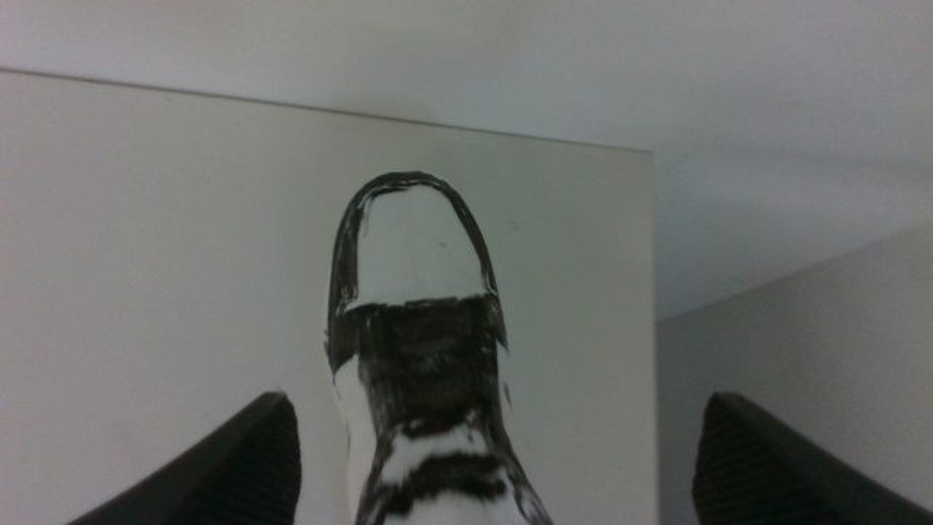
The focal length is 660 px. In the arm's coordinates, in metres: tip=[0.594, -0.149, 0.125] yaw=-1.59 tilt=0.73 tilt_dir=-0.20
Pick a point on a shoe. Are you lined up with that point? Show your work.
Shoe: at (420, 350)
Spot straight below the gripper: (467, 459)
Gap right in the picture ≈ -0.012 m
Gap up in the picture ≈ 0.027 m
Picture right, in the arm's axes = (cos(yaw), sin(yaw)) = (cos(-1.59), sin(-1.59)) = (-0.019, -1.000)
Picture up, in the arm's axes = (-sin(yaw), cos(yaw)) = (1.000, -0.019)
Move = gap right · picture right + gap up · picture up = -0.012 · (-0.019, -1.000) + 0.027 · (1.000, -0.019) = (0.027, 0.011) m
Goal = tip + move = (0.594, -0.149) + (0.027, 0.011) = (0.621, -0.138) m
Length of the move = √(0.027² + 0.011²) = 0.029 m
Lined up (within 0.02 m)? 0.029 ≥ 0.02, so no
